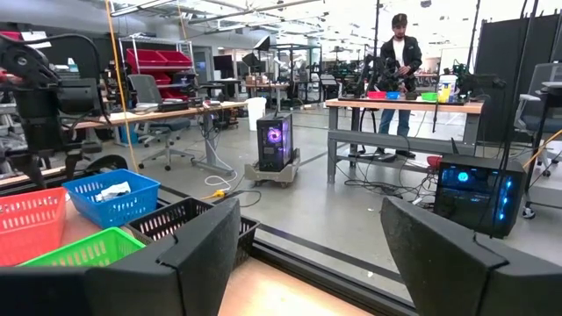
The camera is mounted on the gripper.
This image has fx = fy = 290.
(1) Compute the depth of point (x=281, y=125) in camera coordinates. Give it in meters.
Solution: 2.42
(2) Can you see whether point (x=230, y=285) or point (x=428, y=106) is farther from the camera?
Solution: point (x=428, y=106)
(3) I'd like the distance from the camera to point (x=163, y=31). Give it in meters.
Solution: 4.04
(4) What's the camera's distance to point (x=219, y=24) (meters)?
Solution: 4.35
